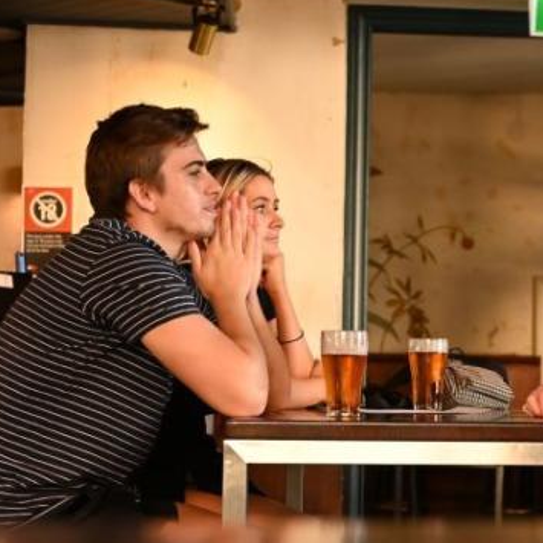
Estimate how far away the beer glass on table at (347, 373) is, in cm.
263.3
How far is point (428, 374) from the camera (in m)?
2.766
